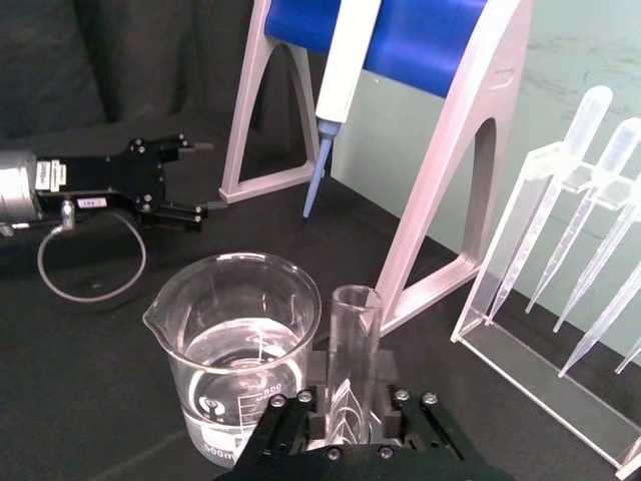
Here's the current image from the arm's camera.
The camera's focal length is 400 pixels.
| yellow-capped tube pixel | No yellow-capped tube visible |
| sensor-to-spot at (146, 272) distance | 41.4 centimeters |
| the spot at (531, 343) distance to camera | 36.8 centimeters |
| test tube pixel | (353, 345) |
